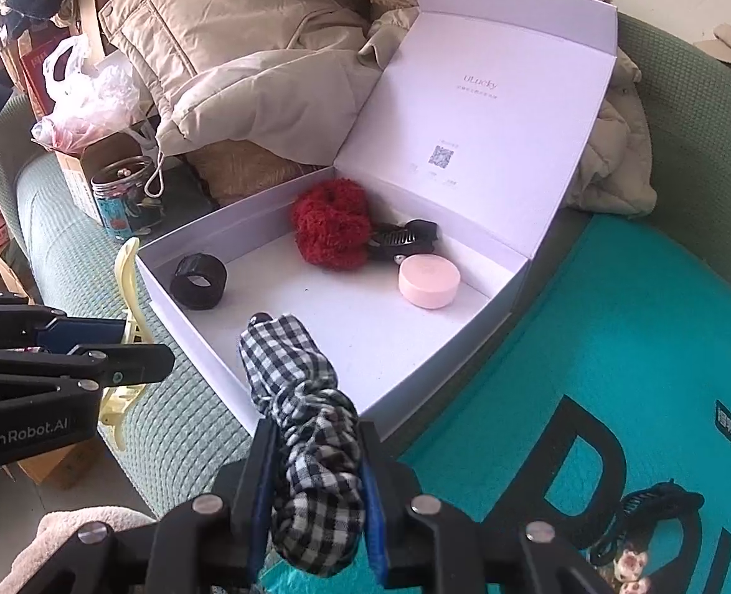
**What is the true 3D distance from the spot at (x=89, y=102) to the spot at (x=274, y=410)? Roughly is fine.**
45 cm.

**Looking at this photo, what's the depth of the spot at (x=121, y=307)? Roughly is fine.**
30 cm.

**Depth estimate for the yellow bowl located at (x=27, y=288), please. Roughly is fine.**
No yellow bowl visible.

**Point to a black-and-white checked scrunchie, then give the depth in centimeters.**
(x=309, y=433), 10 cm

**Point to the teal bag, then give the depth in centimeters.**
(x=626, y=370), 27 cm

